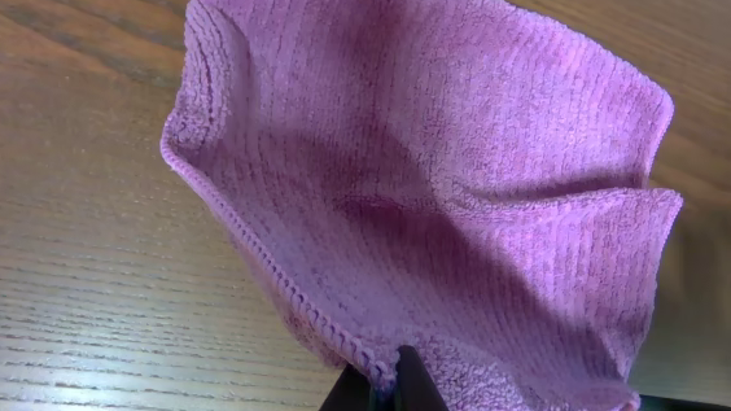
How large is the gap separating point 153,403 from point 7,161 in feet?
0.40

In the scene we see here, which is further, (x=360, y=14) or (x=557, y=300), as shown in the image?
(x=557, y=300)

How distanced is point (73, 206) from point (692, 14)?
409 mm

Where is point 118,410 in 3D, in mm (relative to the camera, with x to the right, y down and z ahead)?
(-109, 91, 187)

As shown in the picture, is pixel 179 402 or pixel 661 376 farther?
pixel 661 376

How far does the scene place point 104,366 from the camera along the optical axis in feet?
0.61

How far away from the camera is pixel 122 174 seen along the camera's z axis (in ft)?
0.63

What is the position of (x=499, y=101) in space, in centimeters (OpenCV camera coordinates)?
(7.8, -6.0, 24.3)

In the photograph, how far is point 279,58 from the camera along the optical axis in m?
0.20

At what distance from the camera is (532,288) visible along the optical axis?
9.48 inches

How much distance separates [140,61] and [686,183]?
350mm

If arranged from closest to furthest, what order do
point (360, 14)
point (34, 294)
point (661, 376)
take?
point (34, 294)
point (360, 14)
point (661, 376)

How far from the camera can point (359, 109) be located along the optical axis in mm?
221

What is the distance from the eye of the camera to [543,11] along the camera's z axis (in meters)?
0.26

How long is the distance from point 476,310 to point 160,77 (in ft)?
0.64

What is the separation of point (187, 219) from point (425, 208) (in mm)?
118

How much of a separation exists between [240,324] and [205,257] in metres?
0.04

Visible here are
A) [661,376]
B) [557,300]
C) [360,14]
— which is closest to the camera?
[360,14]

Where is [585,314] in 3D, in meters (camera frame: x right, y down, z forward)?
(0.136, 0.067, 0.251)

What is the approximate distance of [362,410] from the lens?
0.06 metres

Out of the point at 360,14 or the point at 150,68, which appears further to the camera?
the point at 360,14

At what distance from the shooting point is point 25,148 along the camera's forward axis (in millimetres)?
183

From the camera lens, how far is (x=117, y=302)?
18.9 cm
